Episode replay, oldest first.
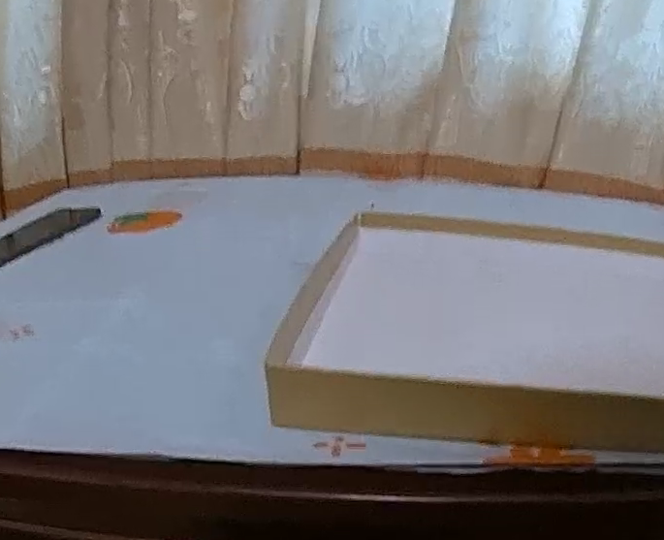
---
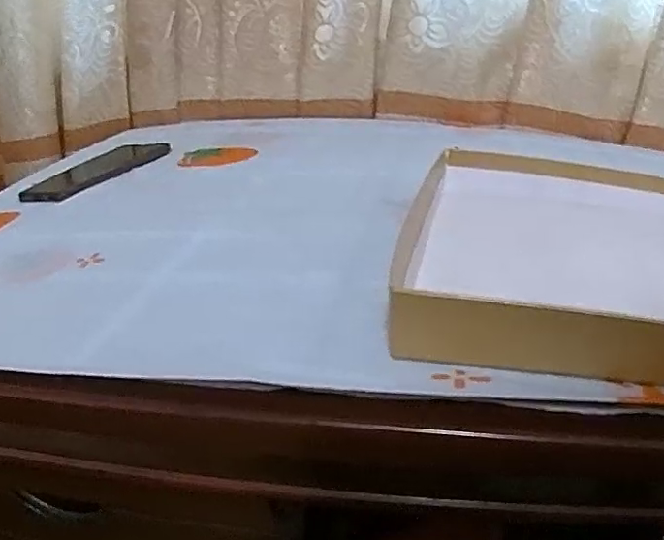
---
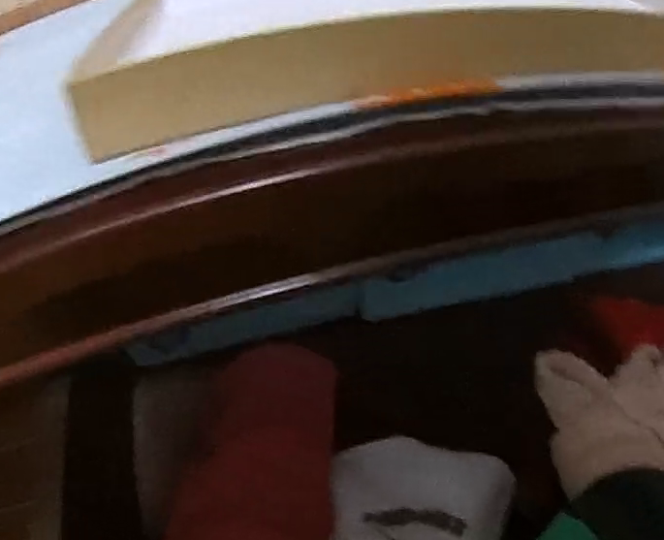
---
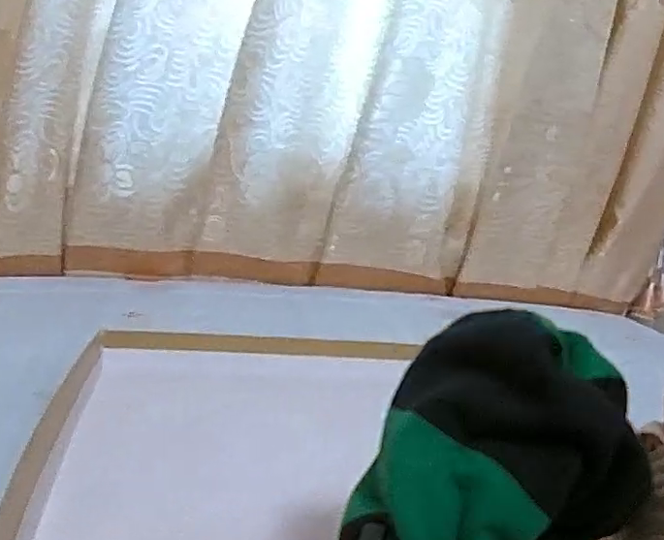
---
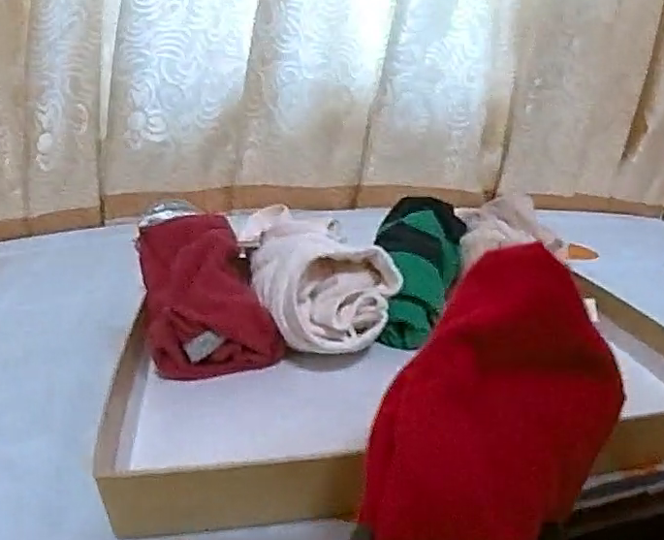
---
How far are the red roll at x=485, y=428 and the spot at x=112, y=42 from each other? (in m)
approx. 0.64 metres
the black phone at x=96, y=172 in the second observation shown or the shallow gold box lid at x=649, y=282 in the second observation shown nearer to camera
the shallow gold box lid
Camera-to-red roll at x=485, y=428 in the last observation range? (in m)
approx. 0.10 metres
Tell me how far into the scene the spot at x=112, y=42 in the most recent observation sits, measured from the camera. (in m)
approx. 0.60 metres
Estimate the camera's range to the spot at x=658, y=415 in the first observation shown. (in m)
approx. 0.21 metres
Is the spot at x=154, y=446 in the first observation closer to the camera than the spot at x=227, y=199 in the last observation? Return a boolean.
true
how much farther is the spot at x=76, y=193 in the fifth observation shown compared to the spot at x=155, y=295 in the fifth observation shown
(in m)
approx. 0.32 metres
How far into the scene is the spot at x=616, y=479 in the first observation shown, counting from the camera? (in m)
approx. 0.21 metres
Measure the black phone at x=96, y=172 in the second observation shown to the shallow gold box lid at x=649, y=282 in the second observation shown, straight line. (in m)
approx. 0.47 metres
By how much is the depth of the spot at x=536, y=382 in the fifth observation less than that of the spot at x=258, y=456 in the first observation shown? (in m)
0.11 metres
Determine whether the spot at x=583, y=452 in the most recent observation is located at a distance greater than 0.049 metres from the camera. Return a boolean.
true
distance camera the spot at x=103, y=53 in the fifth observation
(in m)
approx. 0.61 metres
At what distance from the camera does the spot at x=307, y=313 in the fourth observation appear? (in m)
approx. 0.62 metres
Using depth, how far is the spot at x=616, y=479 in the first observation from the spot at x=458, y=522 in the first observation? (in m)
approx. 0.07 metres
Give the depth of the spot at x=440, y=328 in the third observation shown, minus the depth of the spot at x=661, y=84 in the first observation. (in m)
-0.33 metres
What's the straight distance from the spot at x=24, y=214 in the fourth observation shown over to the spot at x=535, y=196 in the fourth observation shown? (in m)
approx. 0.64 metres
